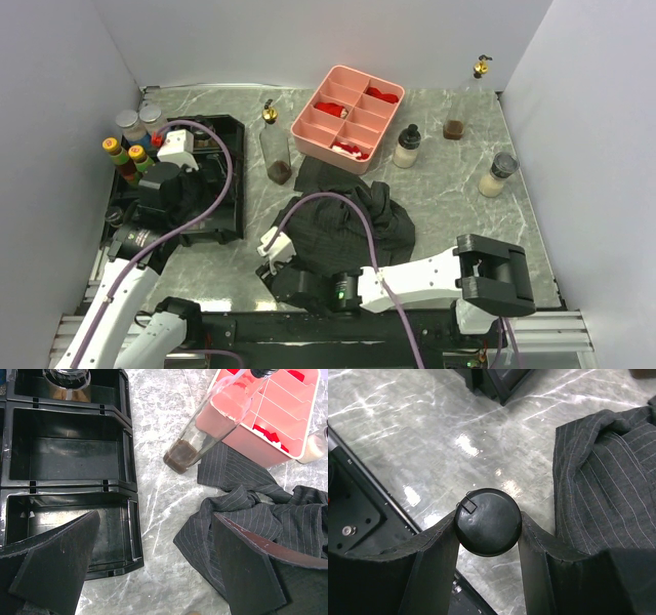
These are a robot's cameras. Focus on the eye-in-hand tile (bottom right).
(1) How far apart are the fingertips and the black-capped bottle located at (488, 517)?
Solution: 1.8 centimeters
